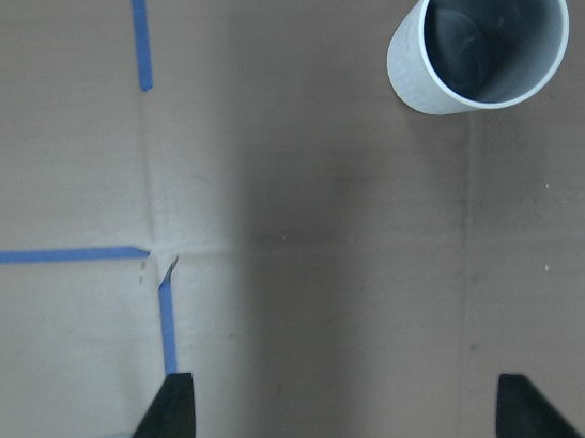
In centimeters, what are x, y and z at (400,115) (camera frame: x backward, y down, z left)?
(-36.9, -7.7, -8.0)

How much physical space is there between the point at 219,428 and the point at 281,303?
0.386 ft

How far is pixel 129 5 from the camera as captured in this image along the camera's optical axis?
352 millimetres

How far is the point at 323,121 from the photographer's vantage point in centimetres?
36.8

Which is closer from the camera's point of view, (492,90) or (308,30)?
(492,90)

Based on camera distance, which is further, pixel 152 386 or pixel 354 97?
pixel 152 386

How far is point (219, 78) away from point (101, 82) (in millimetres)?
85

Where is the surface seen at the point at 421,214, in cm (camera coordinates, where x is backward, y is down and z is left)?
(-38.0, -0.4, -9.9)

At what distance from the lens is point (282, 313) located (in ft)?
1.277

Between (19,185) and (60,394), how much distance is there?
0.169 meters

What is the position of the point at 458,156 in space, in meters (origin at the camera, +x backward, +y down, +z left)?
(-0.375, -0.047, -0.125)

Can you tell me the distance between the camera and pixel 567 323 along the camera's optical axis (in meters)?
0.397

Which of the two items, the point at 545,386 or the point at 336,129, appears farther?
the point at 545,386

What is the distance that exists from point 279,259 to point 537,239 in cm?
20.1

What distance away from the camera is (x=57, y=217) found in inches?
14.69

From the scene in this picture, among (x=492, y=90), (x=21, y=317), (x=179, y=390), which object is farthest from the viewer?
(x=21, y=317)

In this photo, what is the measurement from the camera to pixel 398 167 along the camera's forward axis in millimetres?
375

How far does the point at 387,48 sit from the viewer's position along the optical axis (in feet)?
1.185

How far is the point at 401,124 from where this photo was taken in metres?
0.370

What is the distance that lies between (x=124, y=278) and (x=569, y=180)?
35.0 cm

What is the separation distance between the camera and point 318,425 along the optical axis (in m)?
0.404

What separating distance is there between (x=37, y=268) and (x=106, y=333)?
0.072 metres

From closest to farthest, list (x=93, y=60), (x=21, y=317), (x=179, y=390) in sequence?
(x=179, y=390) < (x=93, y=60) < (x=21, y=317)
